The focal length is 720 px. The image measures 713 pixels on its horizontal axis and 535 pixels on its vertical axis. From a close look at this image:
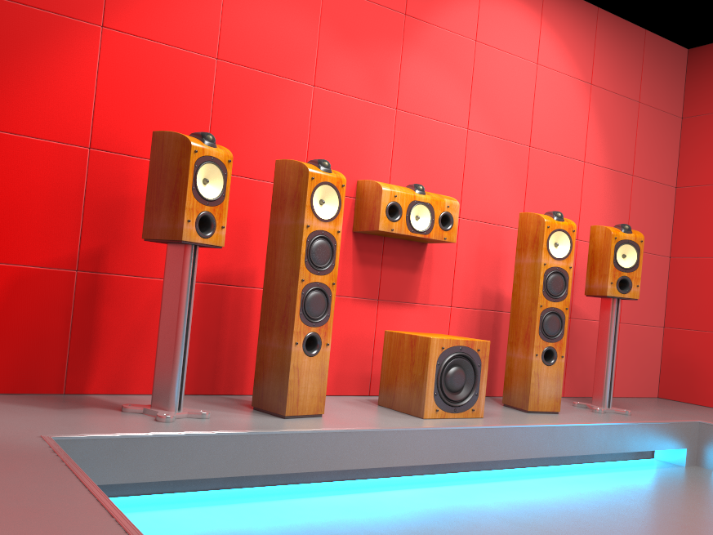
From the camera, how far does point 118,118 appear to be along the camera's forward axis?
119 inches

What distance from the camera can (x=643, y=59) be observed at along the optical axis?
4.94m

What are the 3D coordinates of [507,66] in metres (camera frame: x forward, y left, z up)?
(4.24, -0.88, 1.17)

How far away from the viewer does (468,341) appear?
329 cm

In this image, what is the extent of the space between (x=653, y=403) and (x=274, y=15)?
335cm

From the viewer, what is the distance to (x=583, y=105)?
181 inches

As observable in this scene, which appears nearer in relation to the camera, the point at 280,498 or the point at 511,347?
the point at 280,498

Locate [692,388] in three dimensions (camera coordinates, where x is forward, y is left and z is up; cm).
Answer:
(491, -228, -82)

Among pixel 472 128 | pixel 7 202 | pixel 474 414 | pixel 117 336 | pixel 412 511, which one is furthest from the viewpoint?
pixel 472 128

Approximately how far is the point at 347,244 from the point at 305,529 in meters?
1.66

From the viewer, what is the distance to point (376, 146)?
373 centimetres

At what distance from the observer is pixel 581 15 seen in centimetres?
458

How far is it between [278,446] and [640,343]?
10.8 ft

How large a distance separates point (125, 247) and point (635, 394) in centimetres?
360

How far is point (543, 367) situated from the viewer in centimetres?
370

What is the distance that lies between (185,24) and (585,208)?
274 centimetres

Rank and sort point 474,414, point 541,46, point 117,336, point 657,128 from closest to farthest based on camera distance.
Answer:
1. point 117,336
2. point 474,414
3. point 541,46
4. point 657,128

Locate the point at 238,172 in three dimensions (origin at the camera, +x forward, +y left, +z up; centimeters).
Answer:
(331, 54, 43)

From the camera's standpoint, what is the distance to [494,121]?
4187mm

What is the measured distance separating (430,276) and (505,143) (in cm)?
95

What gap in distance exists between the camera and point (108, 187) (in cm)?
299

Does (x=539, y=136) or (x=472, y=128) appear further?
(x=539, y=136)

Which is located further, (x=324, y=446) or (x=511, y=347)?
(x=511, y=347)
